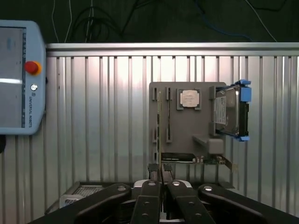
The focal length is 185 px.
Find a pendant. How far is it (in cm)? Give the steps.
Pixel: (19, 77)
Edges: (23, 20), (23, 134)
Size in the image = 134 - 20 = 114 px
Real size ≈ 29.7 cm
Distance = focal length × real size / size in the image = 185 × 29.7 / 114 = 48.2 cm
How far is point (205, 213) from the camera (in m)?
0.077
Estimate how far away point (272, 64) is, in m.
0.500
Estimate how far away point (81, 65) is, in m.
0.505
